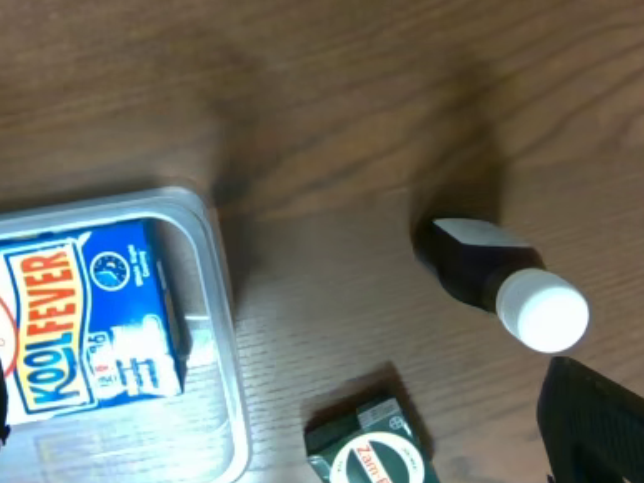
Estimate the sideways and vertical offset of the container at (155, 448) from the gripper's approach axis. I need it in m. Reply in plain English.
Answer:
In the gripper's own frame, pointing the fingers straight at the container at (155, 448) calls for a shift of 0.075 metres to the left and 0.217 metres down.
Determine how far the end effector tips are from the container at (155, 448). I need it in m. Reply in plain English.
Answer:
Something like 0.289 metres.
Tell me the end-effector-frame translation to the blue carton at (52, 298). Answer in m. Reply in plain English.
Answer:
It's 0.119 metres to the left, 0.098 metres down and 0.169 metres forward in the gripper's frame.
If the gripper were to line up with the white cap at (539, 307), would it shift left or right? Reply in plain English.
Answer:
I'm going with right.
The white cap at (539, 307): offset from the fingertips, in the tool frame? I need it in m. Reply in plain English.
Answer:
In the end effector's frame, the offset from the fingertips to the white cap at (539, 307) is 0.105 metres to the right, 0.056 metres down and 0.104 metres forward.
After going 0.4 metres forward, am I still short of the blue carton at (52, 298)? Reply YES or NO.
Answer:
NO
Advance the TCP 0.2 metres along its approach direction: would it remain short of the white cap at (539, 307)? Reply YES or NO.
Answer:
NO
